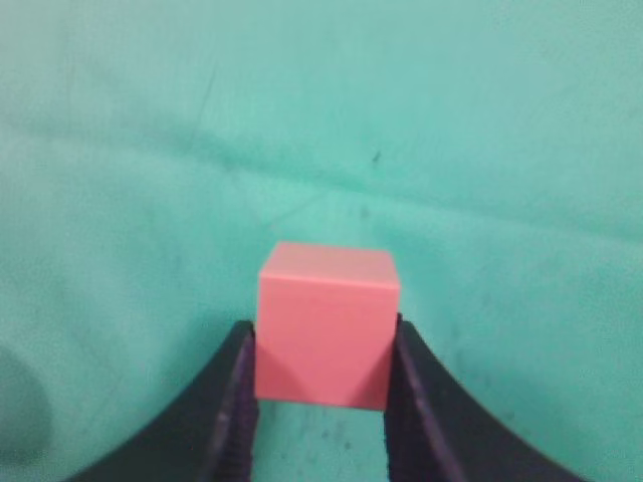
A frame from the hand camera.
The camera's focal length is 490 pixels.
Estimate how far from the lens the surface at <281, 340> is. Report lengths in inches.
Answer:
4.4 inches
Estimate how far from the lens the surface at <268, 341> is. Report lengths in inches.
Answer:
4.3 inches
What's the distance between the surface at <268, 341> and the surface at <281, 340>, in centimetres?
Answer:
0.3 centimetres
